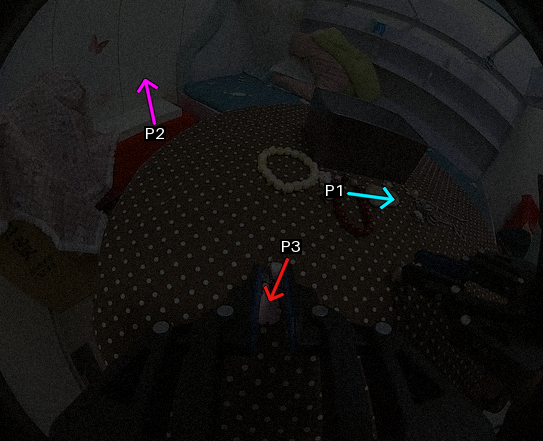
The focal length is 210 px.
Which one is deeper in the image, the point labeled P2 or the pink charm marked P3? The point labeled P2.
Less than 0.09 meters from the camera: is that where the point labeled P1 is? Nope.
